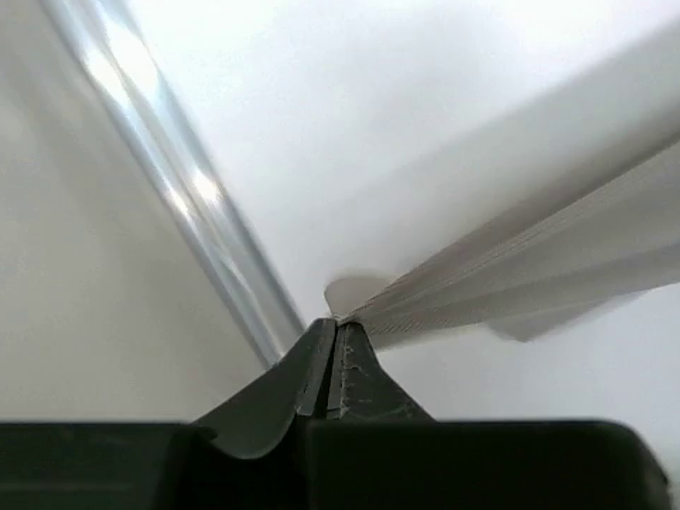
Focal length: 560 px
Operator: Distance from camera to pixel <405, 37>: does it exceed 0.2 m?
Robot: yes
Operator: Let me check the distance from pixel <621, 158> to pixel <388, 249>. Answer in a sentence.
Robot: Measured in 3D, the distance from pixel <621, 158> to pixel <388, 249> is 0.133 m.
Operator: What distance separates pixel <317, 192> from the camera? Answer in a sentence.
Robot: The camera sees pixel <317, 192> at a depth of 0.321 m.
Operator: How far is pixel <621, 158> from where the picture was taken? Answer in a sentence.
Robot: Along the camera's viewing axis, pixel <621, 158> is 0.283 m out.
Operator: How far does pixel <426, 288> lie from the point of view of this shot? Answer in a sentence.
Robot: Measured from the camera, pixel <426, 288> is 0.321 m away.
Operator: What's the camera's distance to pixel <181, 264>? Answer in a sentence.
Robot: Relative to the camera, pixel <181, 264> sits at a depth of 0.351 m.
Operator: If I'm looking through this camera, how far away is pixel <388, 249>? Answer in a sentence.
Robot: Pixel <388, 249> lies at roughly 0.323 m from the camera.
